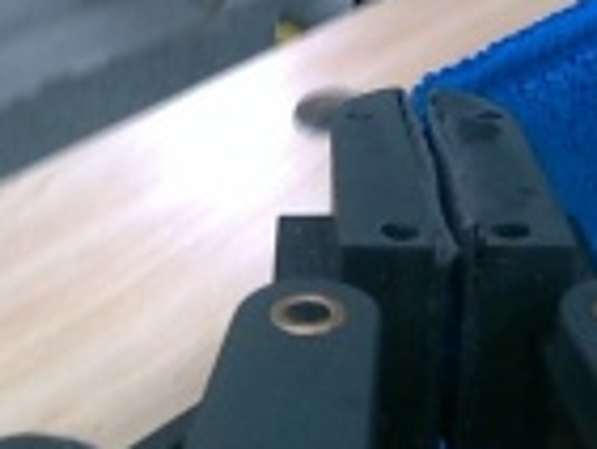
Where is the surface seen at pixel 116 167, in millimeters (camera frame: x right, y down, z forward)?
(-109, -35, 555)

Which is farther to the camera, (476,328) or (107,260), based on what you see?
(107,260)

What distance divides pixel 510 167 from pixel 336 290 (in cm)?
2.6

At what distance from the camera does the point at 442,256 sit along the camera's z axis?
0.263 ft

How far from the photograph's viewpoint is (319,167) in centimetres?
54.7

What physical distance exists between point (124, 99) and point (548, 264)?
1.590 meters

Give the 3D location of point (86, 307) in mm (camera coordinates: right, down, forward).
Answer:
(-106, 40, 475)

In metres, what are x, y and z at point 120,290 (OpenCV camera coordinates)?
(-0.091, 0.033, 0.482)

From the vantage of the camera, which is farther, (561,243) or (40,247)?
(40,247)

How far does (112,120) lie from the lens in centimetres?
157.7

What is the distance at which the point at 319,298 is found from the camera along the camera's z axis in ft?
0.242

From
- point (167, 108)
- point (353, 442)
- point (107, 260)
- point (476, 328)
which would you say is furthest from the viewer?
point (167, 108)

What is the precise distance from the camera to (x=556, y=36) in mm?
136

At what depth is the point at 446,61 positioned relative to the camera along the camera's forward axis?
626 millimetres

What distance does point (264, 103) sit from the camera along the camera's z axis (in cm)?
59.8

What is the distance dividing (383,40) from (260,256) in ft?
0.748

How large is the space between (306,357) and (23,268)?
45.2 cm

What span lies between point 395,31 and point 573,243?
0.598m

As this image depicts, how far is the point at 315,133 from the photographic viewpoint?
57.3 centimetres

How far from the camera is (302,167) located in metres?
0.548

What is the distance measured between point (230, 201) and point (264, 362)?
1.522 feet

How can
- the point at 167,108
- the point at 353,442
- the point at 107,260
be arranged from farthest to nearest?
1. the point at 167,108
2. the point at 107,260
3. the point at 353,442

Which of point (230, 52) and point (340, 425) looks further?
point (230, 52)
